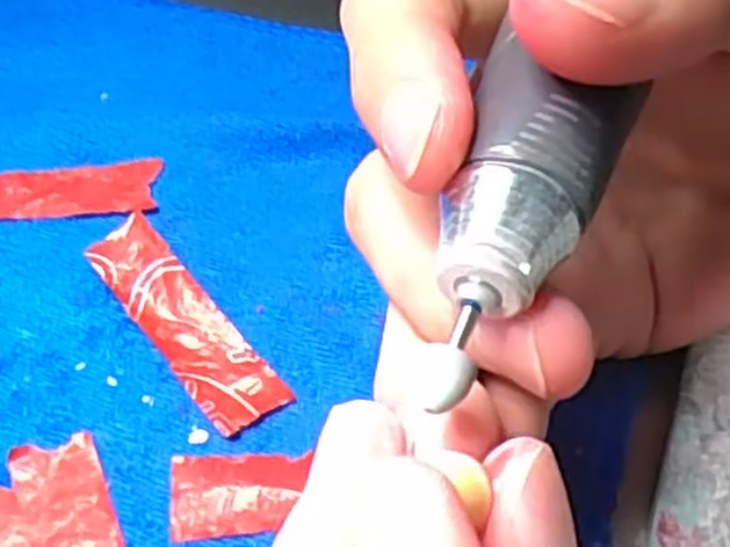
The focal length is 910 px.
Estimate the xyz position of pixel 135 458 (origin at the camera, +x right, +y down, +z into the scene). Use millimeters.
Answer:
(-44, 36, 174)

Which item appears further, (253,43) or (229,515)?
(253,43)

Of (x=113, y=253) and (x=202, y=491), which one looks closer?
(x=202, y=491)

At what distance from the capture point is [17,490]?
168 mm

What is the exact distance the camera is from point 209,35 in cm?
26.6

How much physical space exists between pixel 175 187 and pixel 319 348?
0.199 ft

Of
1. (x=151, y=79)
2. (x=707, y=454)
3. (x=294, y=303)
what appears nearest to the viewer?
(x=707, y=454)

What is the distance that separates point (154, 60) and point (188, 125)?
0.040 m

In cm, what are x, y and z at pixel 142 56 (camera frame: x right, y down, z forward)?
(-6.4, -6.3, 26.1)

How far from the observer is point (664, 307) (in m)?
0.174

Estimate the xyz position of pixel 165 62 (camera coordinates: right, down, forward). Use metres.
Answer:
(-0.057, -0.061, 0.258)

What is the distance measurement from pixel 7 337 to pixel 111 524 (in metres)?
0.054

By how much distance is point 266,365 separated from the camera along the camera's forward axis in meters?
0.186

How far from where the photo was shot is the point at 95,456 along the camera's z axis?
6.79 inches

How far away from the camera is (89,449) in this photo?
0.173m

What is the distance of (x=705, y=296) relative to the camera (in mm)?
174

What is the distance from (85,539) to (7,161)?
11.2 centimetres

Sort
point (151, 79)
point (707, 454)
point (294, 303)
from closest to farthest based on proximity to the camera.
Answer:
point (707, 454) < point (294, 303) < point (151, 79)

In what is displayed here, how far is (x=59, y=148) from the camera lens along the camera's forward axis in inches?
9.06

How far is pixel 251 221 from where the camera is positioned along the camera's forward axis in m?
0.214

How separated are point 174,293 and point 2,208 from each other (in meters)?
0.057

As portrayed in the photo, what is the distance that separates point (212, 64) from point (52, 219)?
0.069 metres

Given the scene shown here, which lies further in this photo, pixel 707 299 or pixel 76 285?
pixel 76 285
